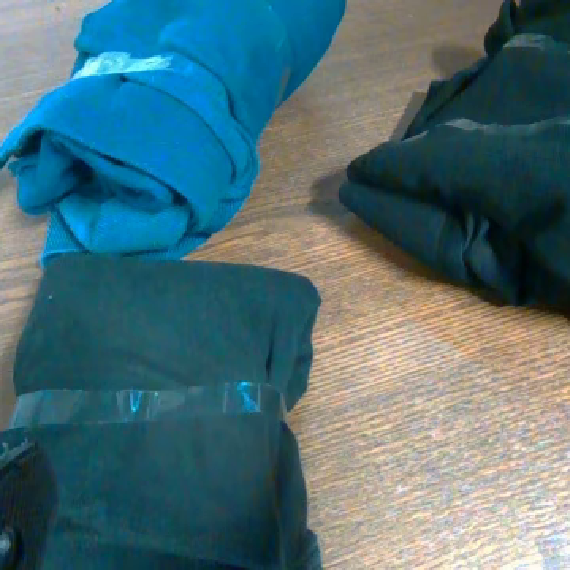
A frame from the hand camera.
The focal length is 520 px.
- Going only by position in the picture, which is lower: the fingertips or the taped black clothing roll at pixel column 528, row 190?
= the fingertips
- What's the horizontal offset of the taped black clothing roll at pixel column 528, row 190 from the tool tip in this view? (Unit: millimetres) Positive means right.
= 94
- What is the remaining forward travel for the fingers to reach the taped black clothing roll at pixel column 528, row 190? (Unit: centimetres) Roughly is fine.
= 13
